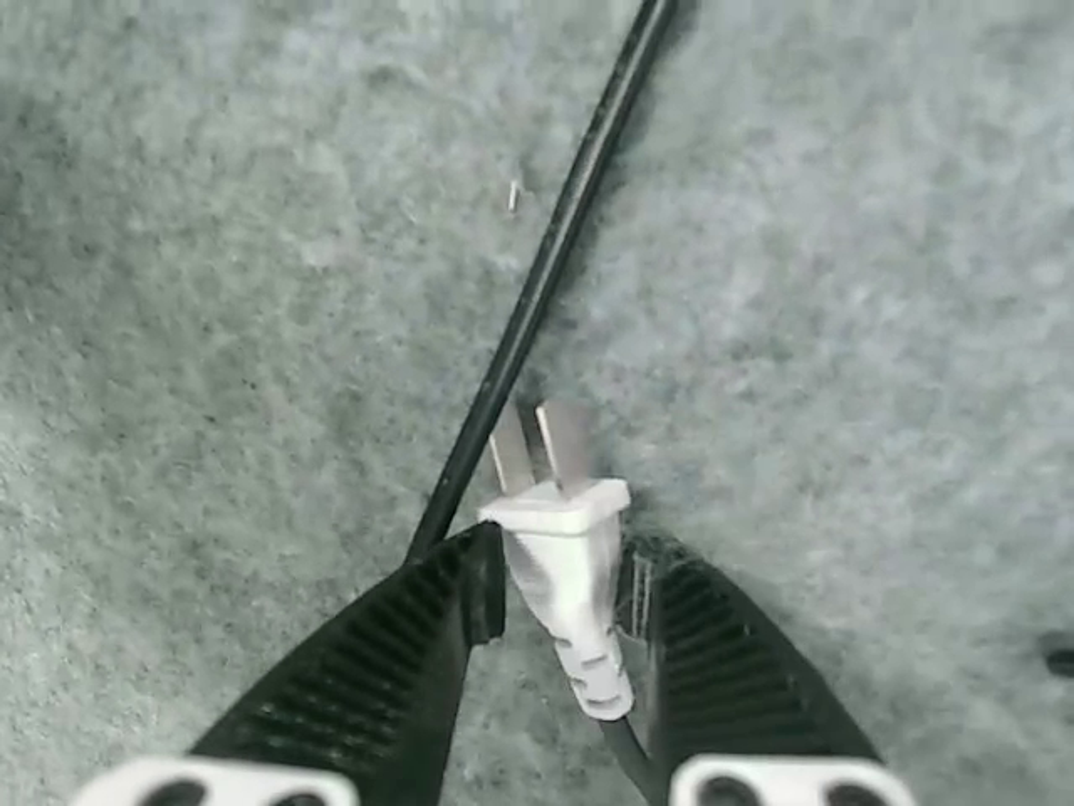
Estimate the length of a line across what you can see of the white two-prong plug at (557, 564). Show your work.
True size ~ 1.9 cm
Endpoints: (518, 585), (619, 533)
Size in the image = sqrt((619 - 518)**2 + (585 - 533)**2) = 114 px
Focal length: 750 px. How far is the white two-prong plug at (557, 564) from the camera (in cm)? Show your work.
Depth = focal length * true size / size in the image = 750 * 1.9 / 114 = 12.5 cm
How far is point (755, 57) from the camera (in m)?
0.11
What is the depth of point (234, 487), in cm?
16.2
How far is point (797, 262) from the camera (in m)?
0.11
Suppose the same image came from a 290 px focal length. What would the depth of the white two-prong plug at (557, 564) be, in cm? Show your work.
Depth = focal length * true size / size in the image = 290 * 1.9 / 114 = 4.8 cm
